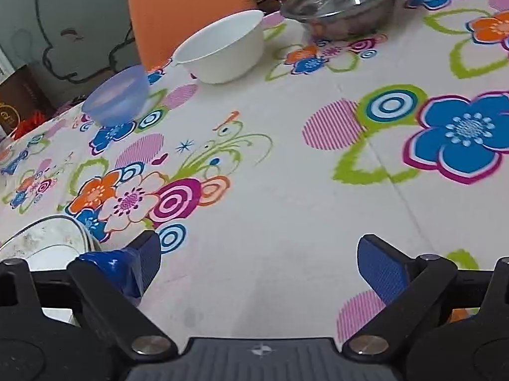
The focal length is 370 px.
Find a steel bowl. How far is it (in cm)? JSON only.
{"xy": [363, 13], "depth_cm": 34.6}
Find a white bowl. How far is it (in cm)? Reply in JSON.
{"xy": [228, 47], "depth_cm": 37.3}
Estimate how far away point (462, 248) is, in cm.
16.0
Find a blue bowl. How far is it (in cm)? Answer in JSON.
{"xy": [117, 100], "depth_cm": 42.4}
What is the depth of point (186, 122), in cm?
38.7
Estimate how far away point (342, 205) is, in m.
0.217
